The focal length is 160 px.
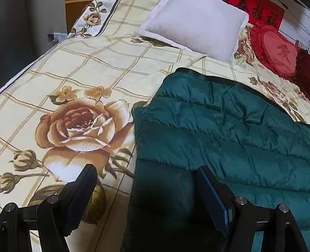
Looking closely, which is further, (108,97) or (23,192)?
(108,97)

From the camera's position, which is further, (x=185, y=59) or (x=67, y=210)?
(x=185, y=59)

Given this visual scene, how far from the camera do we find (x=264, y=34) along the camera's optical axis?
2.298 ft

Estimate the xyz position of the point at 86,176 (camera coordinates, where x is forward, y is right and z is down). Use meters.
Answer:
(0.095, -0.044, 0.032)

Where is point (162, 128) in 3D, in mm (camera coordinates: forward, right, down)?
(154, 7, 2)

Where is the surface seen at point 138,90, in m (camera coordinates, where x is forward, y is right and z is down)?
(0.323, -0.033, -0.073)

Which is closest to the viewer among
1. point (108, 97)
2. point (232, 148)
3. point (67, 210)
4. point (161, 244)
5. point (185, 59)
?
point (67, 210)

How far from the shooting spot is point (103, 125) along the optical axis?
0.25 metres

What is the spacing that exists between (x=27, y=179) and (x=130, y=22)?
0.69 meters

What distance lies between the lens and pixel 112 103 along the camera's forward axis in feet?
0.95

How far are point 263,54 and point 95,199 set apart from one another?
1.06 meters

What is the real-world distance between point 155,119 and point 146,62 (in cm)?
30.9

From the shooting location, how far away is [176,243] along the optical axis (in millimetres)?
86

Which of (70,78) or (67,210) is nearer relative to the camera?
(67,210)

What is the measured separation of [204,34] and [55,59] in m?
0.52

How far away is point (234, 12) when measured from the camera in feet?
1.78

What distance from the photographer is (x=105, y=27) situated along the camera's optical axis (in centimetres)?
59.8

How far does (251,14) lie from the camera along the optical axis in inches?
27.19

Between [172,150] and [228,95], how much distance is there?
0.330ft

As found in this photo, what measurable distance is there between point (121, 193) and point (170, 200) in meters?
0.09

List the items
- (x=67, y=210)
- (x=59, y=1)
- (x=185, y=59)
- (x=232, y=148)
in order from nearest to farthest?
(x=67, y=210)
(x=232, y=148)
(x=185, y=59)
(x=59, y=1)

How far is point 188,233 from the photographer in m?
0.09

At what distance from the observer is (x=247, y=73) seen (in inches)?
19.59
